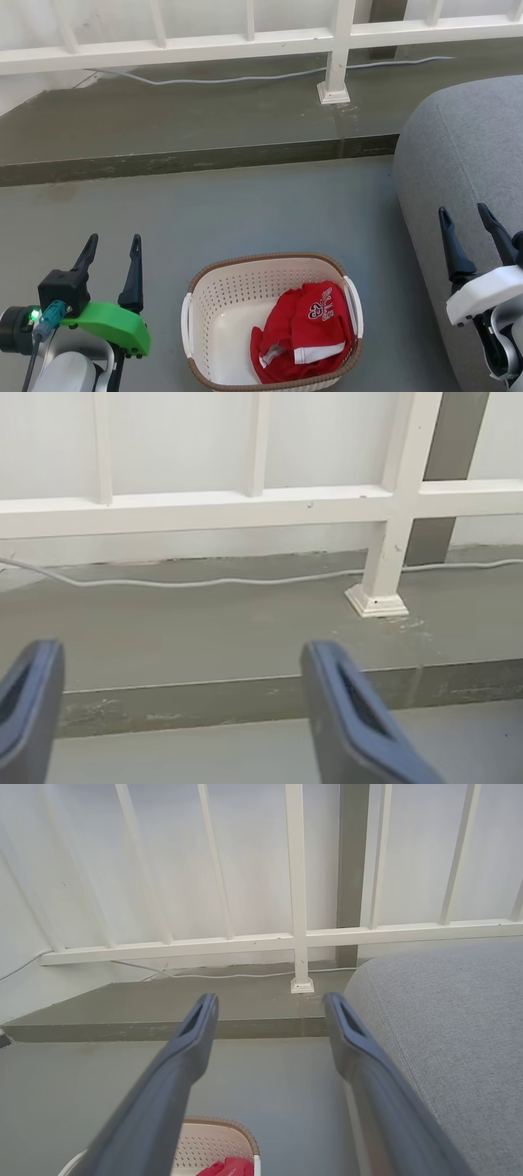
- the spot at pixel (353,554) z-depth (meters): 1.045
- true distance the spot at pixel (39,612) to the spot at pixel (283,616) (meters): 0.348
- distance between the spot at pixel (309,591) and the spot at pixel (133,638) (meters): 0.285
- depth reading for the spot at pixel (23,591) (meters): 0.857
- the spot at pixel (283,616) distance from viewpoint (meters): 0.865
